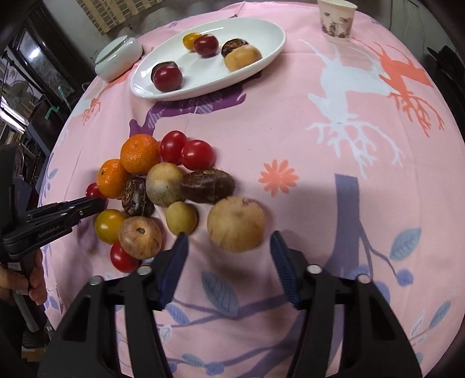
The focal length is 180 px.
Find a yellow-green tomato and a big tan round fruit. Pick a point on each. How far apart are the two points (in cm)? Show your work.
Yellow-green tomato: pixel (181, 214), depth ≈ 13.9 cm
Big tan round fruit: pixel (236, 219), depth ≈ 11.5 cm
Difference across the image ≈ 4.3 cm
Depth difference = 13.9 - 11.5 = 2.4 cm
Distance = √(difference across the image² + depth difference²) = √(4.3² + 2.4²) = 4.9 cm
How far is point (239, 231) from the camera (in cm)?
11.3
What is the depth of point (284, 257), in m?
0.091
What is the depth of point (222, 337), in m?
0.115
